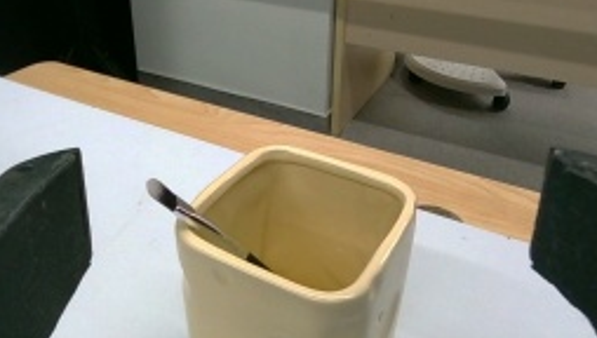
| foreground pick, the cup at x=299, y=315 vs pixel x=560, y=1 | The cup at x=299, y=315. |
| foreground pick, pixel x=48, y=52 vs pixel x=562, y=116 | Pixel x=48, y=52. |
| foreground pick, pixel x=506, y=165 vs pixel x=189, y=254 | Pixel x=189, y=254. |
